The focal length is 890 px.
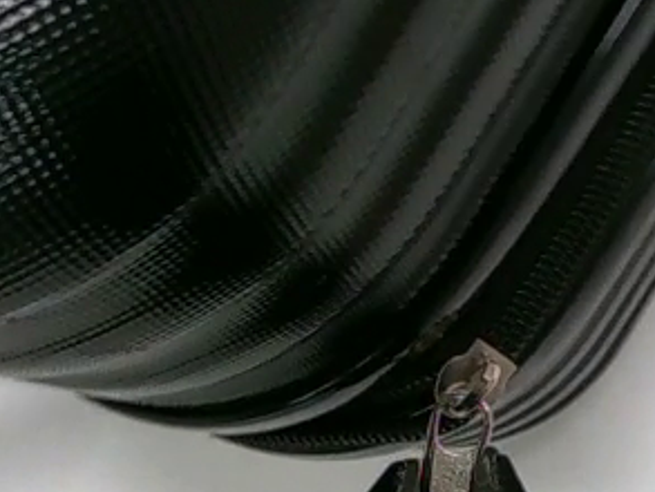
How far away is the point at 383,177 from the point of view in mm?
128

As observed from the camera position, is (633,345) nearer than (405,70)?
No

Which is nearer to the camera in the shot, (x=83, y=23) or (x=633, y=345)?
(x=83, y=23)

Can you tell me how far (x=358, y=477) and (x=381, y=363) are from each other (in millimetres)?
110

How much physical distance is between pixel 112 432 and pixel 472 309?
185 millimetres

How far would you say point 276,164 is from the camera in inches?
4.38

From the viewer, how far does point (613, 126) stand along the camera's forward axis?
0.159 m

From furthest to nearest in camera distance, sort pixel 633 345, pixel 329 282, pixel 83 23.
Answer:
pixel 633 345, pixel 329 282, pixel 83 23

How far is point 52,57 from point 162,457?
0.710ft

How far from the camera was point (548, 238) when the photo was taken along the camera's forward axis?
159 millimetres

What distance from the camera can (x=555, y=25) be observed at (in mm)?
139

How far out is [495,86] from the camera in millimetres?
136

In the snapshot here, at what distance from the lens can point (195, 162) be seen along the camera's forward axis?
0.106 m

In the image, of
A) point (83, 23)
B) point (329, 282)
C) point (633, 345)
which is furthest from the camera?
point (633, 345)

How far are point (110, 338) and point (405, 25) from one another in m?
0.057

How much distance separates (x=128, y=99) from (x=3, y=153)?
0.051ft

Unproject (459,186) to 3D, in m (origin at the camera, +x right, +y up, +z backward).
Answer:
(0.022, 0.010, -0.145)

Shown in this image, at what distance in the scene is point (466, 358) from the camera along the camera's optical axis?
0.516ft

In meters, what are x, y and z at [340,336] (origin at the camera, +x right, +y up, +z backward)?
(0.002, -0.014, -0.145)

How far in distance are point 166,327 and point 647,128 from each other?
9.4 centimetres

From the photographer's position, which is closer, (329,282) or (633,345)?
(329,282)

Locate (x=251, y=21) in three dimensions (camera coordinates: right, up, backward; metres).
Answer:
(-0.007, 0.024, -0.099)

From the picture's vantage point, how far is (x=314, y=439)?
6.56 inches
